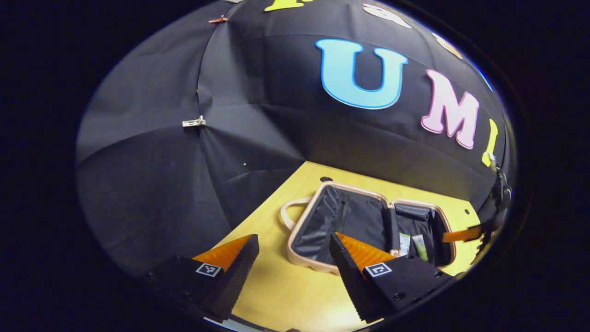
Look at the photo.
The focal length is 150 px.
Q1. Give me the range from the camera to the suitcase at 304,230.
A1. Roughly 12 in.

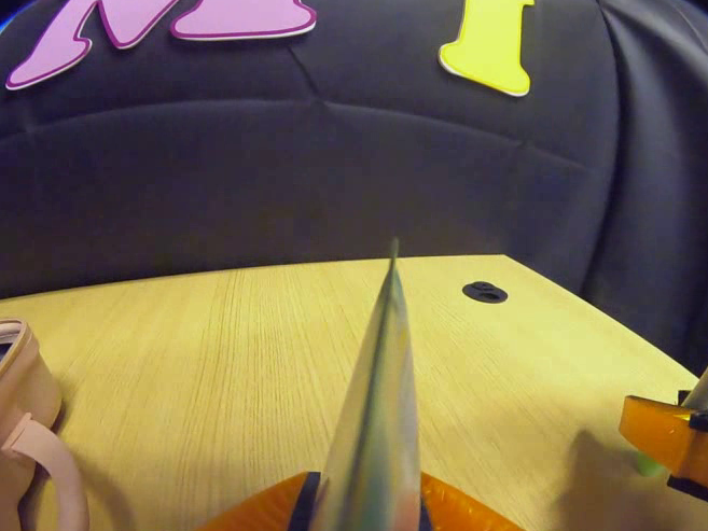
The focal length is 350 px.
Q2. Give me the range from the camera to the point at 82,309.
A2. Roughly 13 in.

